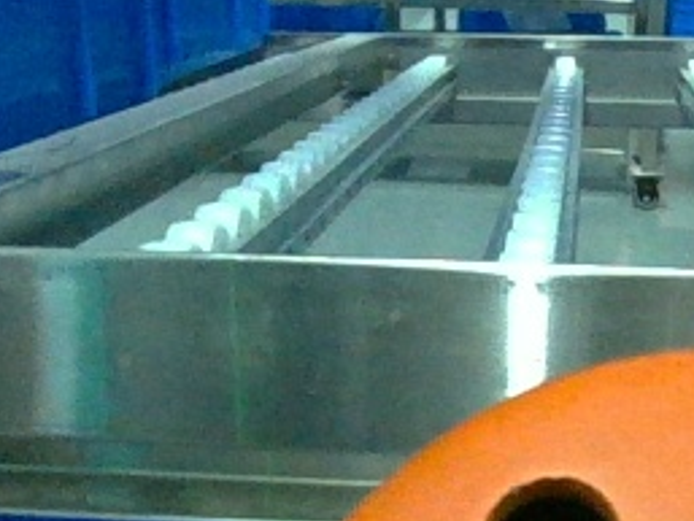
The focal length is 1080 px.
What's the distance from my viewpoint to the spot at (222, 230)? Roughly is fine. -> roughly 51 cm
how far is the spot at (222, 230) from the spot at (436, 47) in real life
Roughly is fine. -> roughly 77 cm
From where the camera sits, does the spot at (649, 395) lie nearer than the spot at (190, 125)? Return a boolean. -> true
